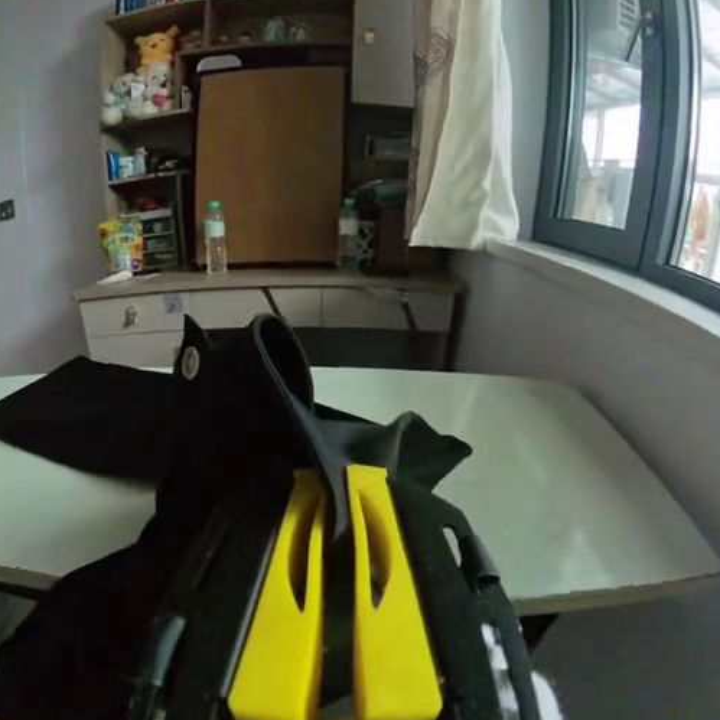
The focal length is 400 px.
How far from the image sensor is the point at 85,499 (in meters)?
0.346

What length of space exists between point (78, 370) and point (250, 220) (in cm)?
98.9

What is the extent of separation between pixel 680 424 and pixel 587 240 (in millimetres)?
959

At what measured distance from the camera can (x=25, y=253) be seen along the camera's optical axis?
1745 millimetres

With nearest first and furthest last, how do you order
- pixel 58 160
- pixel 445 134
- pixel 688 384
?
pixel 688 384
pixel 445 134
pixel 58 160

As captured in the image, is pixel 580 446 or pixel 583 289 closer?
pixel 580 446

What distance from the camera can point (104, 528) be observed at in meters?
0.310

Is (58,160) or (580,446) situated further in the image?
(58,160)

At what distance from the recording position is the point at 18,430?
1.481 ft

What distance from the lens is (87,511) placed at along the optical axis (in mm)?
329

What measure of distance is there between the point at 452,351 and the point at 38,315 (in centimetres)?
215.1

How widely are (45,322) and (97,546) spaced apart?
7.291 feet

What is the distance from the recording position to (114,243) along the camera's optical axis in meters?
1.515

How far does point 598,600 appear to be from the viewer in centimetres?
28.0

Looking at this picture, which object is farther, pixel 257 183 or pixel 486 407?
pixel 257 183

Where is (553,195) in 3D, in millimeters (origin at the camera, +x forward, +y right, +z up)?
(1432, 720, 656)

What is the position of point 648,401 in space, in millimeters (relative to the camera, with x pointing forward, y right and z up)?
(534, 440, -38)

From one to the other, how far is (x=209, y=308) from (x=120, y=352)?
40.9cm

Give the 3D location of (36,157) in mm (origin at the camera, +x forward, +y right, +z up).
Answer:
(1599, -1576, 1148)

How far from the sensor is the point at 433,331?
1468mm

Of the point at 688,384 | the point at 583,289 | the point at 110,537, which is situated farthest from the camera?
the point at 583,289

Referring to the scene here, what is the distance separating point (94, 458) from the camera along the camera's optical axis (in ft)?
1.334

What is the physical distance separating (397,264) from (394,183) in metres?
0.308
